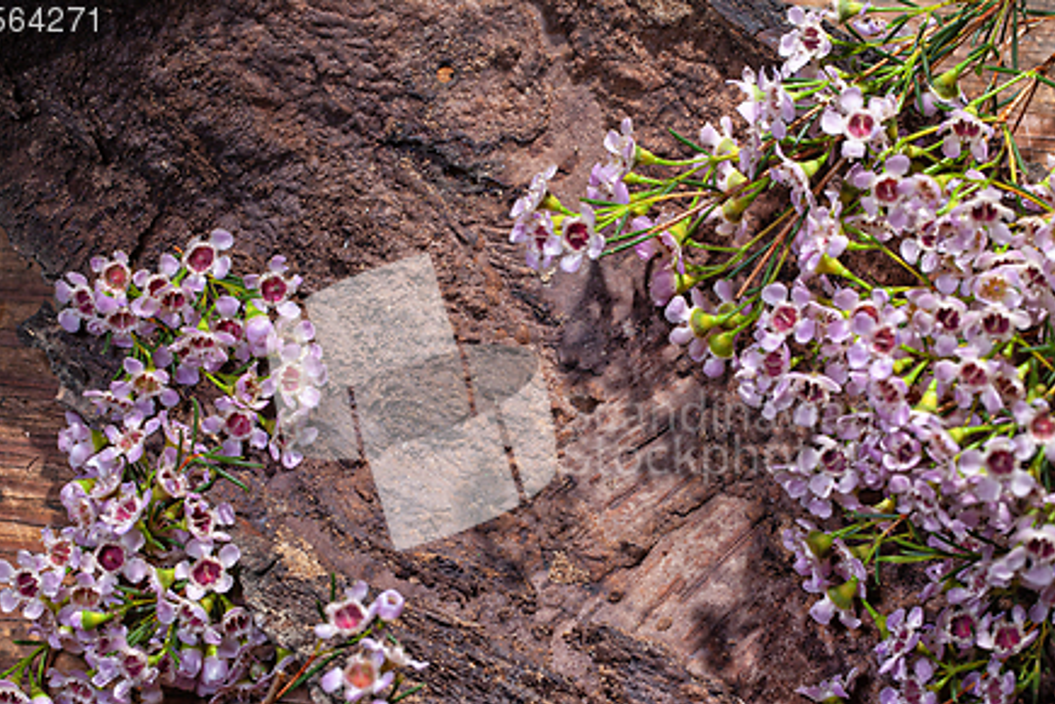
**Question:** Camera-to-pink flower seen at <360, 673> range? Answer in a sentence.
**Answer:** Seen from the camera, the pink flower seen at <360, 673> lies at a depth of 0.23 meters.

